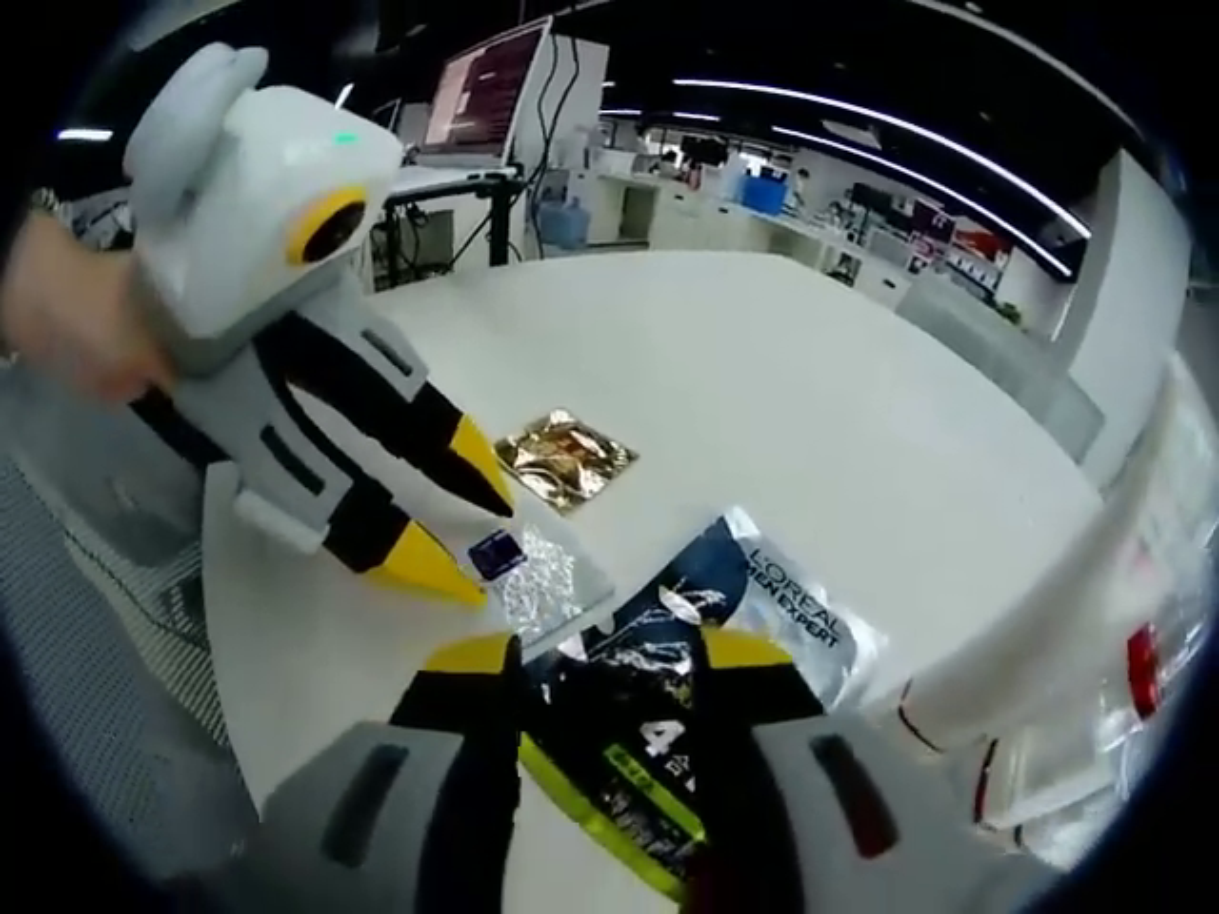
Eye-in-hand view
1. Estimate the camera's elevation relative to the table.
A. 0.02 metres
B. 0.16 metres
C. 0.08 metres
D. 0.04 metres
B. 0.16 metres
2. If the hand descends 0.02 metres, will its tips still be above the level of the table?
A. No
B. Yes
B. Yes
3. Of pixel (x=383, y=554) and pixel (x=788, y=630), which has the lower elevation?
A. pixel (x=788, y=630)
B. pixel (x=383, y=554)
A. pixel (x=788, y=630)
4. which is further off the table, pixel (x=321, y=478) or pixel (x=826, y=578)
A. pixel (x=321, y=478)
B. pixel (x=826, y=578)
A. pixel (x=321, y=478)
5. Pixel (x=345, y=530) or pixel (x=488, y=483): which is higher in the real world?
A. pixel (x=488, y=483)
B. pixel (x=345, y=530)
B. pixel (x=345, y=530)
